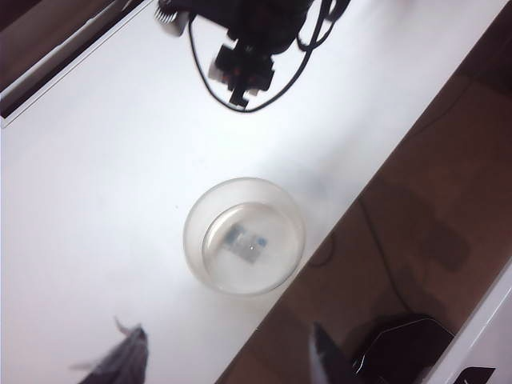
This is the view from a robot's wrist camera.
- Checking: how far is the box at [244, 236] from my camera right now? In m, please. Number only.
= 0.528
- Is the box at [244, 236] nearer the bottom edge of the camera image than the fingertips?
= no
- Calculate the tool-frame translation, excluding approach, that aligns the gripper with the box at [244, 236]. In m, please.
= left: 0.021 / down: 0.232
